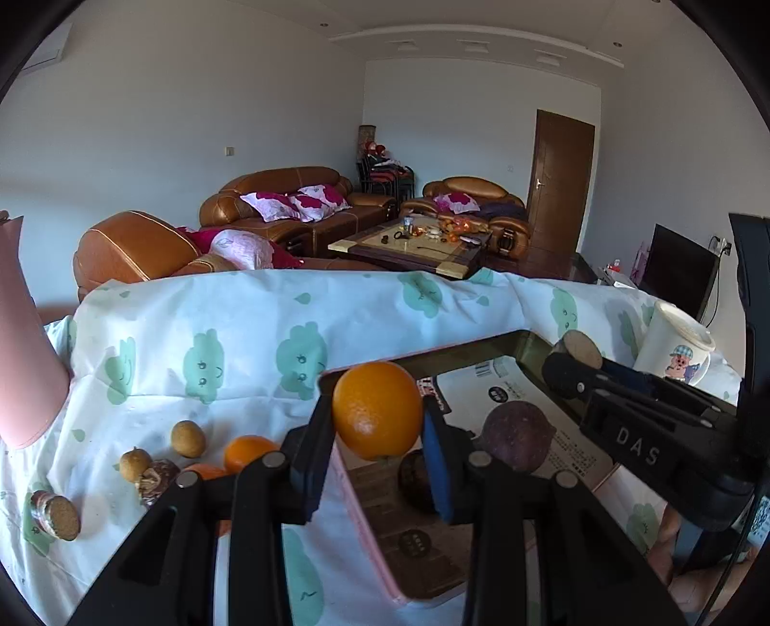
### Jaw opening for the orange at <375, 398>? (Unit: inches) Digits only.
1.3

